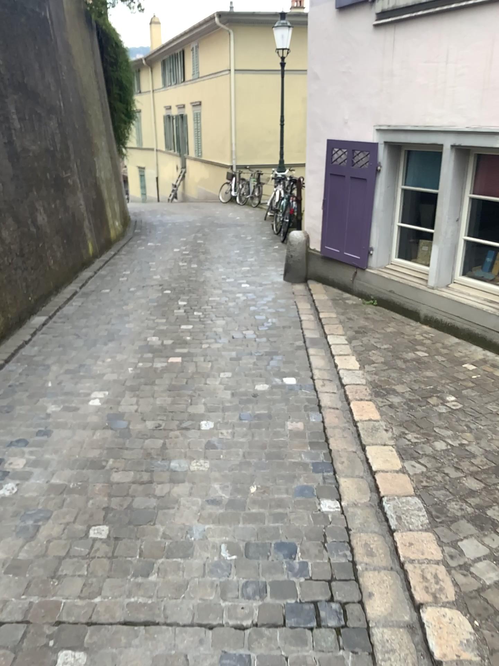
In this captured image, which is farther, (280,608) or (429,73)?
(429,73)

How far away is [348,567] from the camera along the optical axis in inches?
80.6

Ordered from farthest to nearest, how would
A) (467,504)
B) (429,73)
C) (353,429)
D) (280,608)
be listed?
(429,73)
(353,429)
(467,504)
(280,608)

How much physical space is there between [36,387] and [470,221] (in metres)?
3.47

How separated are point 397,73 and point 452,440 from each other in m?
3.21

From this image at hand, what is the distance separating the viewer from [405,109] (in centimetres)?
459

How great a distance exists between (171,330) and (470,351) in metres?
2.36

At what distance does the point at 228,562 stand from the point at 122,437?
1097mm

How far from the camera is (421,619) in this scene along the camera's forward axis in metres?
1.79

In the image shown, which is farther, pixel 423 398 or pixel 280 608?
pixel 423 398

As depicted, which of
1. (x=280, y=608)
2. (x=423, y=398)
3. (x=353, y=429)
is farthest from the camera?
(x=423, y=398)

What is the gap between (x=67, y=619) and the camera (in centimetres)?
181

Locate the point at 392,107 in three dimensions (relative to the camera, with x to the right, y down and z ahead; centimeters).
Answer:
(123, -187, 475)

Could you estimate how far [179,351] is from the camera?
13.7 feet

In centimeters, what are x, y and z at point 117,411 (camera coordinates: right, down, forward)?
(-76, 50, 323)

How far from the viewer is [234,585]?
1.96 metres

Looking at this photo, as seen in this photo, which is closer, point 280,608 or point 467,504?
point 280,608

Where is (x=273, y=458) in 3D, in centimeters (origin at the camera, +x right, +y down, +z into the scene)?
(12, 66, 277)

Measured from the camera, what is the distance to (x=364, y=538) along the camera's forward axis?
2.20 metres

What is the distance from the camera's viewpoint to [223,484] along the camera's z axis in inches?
100

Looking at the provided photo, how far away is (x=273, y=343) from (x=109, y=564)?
8.25 feet

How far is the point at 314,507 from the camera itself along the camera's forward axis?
93.9 inches

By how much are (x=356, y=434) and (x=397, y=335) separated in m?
1.69
